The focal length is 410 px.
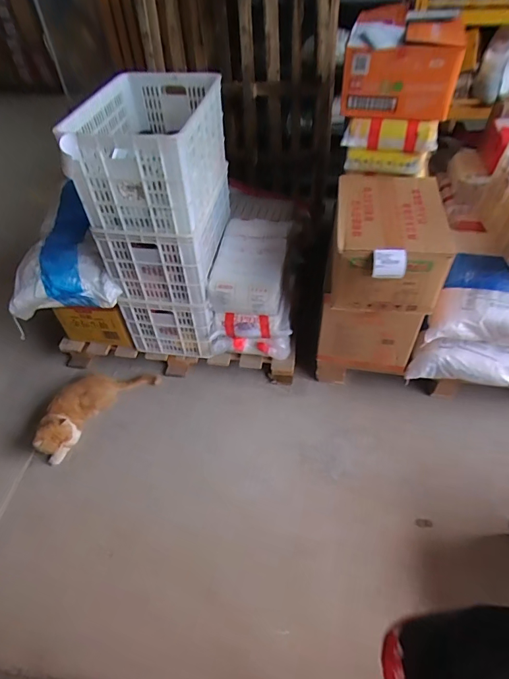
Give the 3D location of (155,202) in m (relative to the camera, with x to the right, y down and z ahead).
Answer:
(-0.285, -0.393, 1.169)

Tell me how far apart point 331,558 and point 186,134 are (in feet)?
4.241

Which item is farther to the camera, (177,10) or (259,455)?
(177,10)

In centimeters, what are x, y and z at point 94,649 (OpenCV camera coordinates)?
(-42.4, 82.2, 107.7)

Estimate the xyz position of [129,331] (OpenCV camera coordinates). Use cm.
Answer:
(-48.1, -3.2, 156.6)

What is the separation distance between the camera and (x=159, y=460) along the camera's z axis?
1.459 m

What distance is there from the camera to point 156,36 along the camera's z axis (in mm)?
2302

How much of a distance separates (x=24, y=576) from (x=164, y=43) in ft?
8.639

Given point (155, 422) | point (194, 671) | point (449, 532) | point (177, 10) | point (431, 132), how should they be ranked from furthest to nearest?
point (177, 10)
point (155, 422)
point (431, 132)
point (449, 532)
point (194, 671)

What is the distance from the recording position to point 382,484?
1.360 metres

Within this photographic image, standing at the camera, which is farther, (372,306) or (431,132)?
(431,132)

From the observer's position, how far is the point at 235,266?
142.5 cm

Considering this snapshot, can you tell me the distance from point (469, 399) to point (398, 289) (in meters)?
0.677

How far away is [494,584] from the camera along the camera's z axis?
1.137 meters

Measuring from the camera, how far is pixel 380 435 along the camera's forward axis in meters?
1.457

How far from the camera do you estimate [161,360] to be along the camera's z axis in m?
1.647

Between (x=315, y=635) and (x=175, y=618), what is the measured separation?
381mm

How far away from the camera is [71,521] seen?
1.376m

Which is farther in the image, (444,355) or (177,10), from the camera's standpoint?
(177,10)

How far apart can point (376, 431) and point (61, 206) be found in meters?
1.475

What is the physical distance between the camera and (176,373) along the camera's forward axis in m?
1.673

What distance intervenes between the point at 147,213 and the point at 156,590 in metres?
1.092

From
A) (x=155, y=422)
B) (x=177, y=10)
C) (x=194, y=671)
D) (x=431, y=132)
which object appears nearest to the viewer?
(x=194, y=671)
